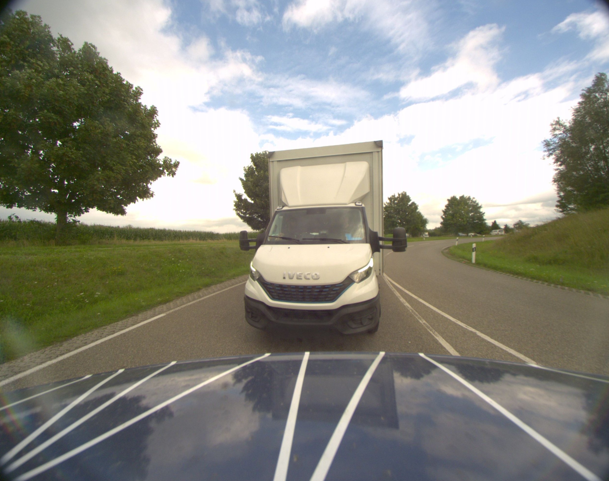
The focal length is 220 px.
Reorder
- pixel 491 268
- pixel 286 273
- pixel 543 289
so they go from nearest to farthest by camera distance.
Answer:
1. pixel 286 273
2. pixel 543 289
3. pixel 491 268

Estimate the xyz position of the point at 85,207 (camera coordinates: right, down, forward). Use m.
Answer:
(-10.94, -1.63, 11.31)

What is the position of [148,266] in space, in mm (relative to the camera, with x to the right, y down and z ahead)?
(-5741, 950, 8322)

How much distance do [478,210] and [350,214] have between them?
67299 mm

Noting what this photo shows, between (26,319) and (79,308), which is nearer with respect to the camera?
(26,319)

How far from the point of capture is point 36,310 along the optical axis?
500 centimetres

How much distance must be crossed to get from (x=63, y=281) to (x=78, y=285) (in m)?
0.31

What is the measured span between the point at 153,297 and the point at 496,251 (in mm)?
23235

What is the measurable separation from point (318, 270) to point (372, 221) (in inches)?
91.1

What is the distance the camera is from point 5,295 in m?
4.94

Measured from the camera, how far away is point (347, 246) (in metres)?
3.47

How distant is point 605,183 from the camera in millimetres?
15783

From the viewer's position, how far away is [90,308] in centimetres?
554

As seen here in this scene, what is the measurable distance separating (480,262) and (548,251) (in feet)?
14.5

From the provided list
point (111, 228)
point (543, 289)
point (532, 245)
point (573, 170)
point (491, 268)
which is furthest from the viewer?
point (111, 228)

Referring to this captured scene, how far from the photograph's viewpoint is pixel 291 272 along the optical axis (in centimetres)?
296

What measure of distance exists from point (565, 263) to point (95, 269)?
19.1m

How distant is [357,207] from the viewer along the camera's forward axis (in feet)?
13.8

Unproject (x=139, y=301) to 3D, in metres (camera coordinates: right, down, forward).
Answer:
(-4.35, 1.62, 5.95)

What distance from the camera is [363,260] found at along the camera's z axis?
3166 millimetres

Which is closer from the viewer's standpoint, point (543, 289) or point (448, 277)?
point (543, 289)

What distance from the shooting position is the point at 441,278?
8.54 meters
